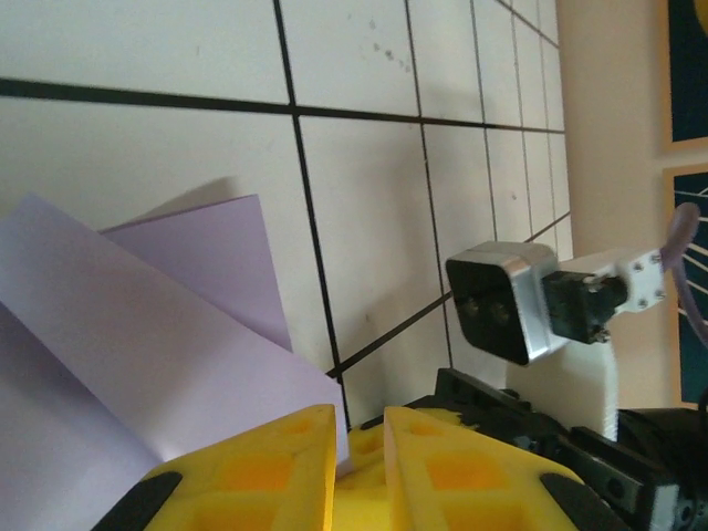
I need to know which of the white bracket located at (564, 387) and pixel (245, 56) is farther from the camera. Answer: white bracket located at (564, 387)
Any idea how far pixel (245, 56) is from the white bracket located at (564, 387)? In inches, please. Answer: 6.5
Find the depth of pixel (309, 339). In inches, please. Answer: 6.4
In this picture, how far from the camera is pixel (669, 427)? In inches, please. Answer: 7.6
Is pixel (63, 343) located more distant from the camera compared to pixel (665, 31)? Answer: no
